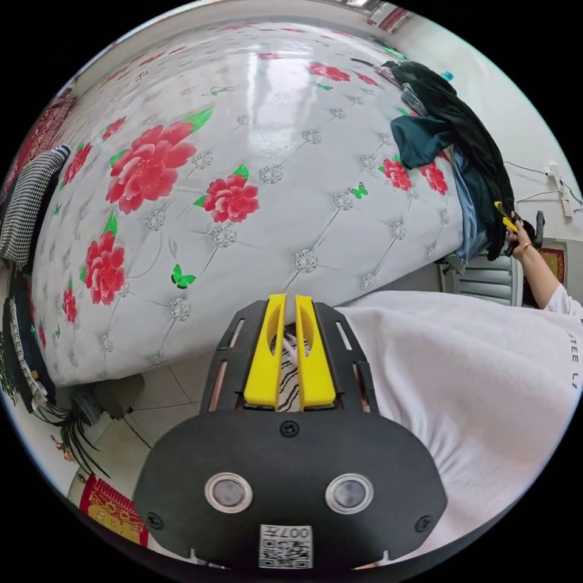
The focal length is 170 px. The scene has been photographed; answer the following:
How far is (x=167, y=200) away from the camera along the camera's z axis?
216 millimetres

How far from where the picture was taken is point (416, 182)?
305mm

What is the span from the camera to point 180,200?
22.1 centimetres

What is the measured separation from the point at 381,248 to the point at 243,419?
33.5 centimetres

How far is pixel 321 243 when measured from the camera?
0.270 meters

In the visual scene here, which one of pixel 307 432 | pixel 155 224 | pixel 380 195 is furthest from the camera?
pixel 380 195

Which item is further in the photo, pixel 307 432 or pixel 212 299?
pixel 212 299

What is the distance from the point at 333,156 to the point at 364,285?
26.0cm

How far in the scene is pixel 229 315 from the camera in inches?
10.09

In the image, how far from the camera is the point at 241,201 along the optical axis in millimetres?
242

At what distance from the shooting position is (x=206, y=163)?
8.69 inches

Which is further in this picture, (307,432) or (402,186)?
(402,186)

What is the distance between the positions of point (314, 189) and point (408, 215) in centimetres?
21.9

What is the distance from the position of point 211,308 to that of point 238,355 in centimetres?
20.2

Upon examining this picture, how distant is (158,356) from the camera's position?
24.5 cm

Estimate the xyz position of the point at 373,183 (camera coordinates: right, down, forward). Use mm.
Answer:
(161, -230, 281)

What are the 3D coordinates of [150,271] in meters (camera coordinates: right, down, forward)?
(-0.239, -0.043, 0.224)

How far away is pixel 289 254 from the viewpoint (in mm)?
262

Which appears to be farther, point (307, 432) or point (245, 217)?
point (245, 217)

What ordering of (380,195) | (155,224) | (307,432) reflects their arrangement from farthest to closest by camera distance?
(380,195) → (155,224) → (307,432)

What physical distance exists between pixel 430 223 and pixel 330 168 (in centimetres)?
27.8

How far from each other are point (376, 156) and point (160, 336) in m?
0.567

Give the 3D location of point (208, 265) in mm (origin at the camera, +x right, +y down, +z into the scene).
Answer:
(-131, -49, 241)
